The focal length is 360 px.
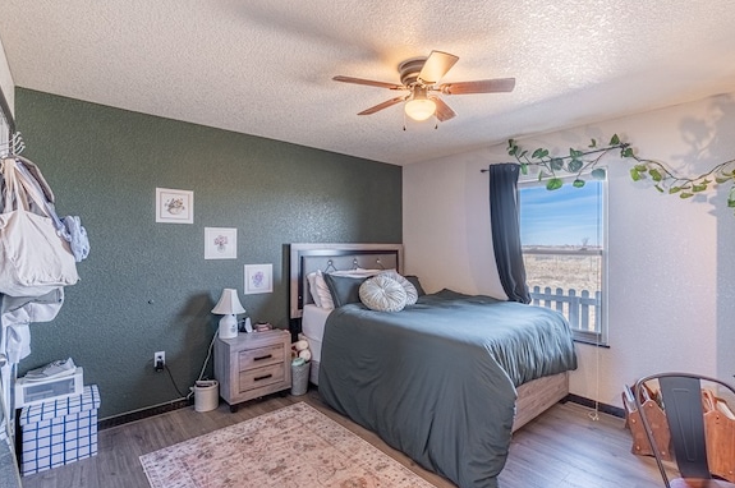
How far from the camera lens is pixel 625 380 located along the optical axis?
285 centimetres

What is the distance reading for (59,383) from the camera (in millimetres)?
2414

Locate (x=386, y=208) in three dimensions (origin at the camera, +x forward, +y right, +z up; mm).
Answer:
(4697, 255, 451)

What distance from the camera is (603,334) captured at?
2986 millimetres

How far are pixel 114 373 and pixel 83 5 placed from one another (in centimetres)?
243

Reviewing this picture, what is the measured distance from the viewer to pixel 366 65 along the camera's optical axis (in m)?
2.15

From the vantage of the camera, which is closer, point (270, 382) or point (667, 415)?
point (667, 415)

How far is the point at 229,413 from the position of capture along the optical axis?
2.98 m

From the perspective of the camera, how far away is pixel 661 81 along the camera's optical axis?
2250 millimetres

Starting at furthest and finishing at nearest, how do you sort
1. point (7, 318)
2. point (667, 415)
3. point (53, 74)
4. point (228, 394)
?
point (228, 394)
point (53, 74)
point (7, 318)
point (667, 415)

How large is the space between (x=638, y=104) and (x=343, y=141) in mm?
2491

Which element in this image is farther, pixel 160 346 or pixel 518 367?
pixel 160 346

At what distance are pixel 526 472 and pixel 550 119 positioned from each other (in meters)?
2.63

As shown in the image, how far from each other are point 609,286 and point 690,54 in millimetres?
1753

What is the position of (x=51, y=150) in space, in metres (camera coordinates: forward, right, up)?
(2.62, -2.21, 0.66)

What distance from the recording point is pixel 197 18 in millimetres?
1744

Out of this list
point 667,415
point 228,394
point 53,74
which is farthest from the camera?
point 228,394

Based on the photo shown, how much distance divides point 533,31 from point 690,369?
2590mm

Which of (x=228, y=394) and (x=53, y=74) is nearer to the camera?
(x=53, y=74)

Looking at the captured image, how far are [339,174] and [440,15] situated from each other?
264 centimetres

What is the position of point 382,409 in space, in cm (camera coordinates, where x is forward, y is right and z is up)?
(254, 11, -118)

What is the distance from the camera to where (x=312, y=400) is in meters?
3.25

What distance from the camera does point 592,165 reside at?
309 centimetres
